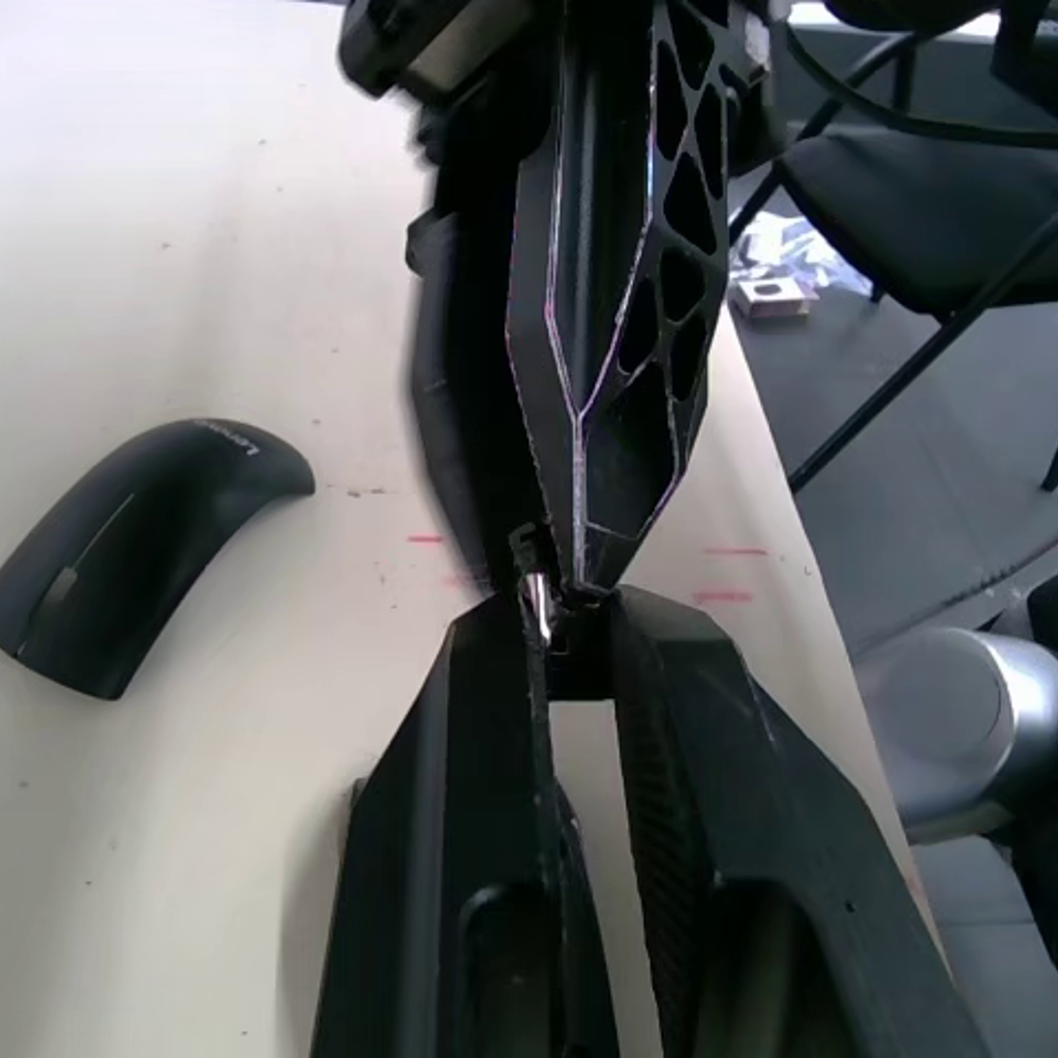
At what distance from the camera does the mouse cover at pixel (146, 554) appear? 248 millimeters
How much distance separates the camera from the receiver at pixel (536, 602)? 93 millimeters
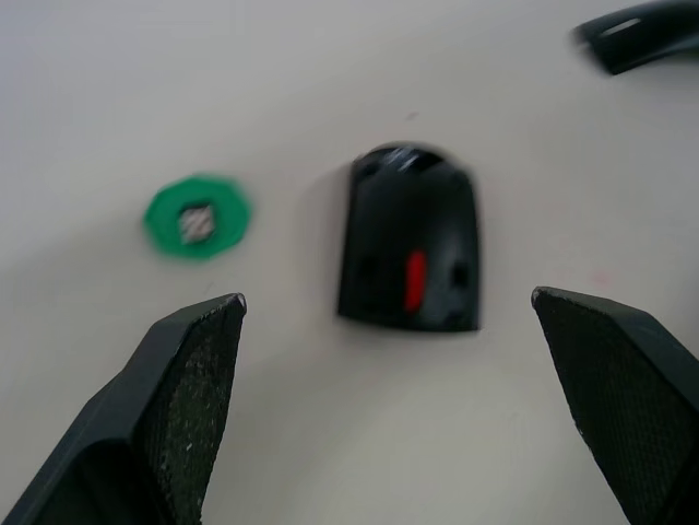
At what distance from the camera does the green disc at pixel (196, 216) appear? 196 millimeters
